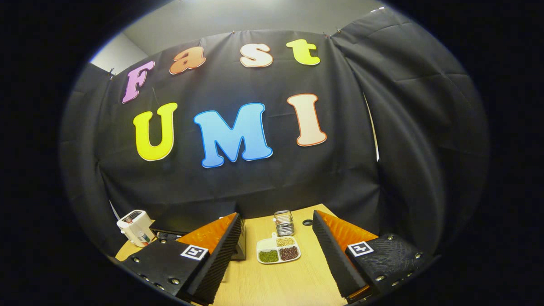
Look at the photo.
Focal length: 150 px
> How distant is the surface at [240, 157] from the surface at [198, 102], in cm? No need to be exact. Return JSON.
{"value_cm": 38}
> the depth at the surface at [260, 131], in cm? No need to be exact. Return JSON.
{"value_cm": 66}
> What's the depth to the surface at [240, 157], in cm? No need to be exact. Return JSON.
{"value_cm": 66}
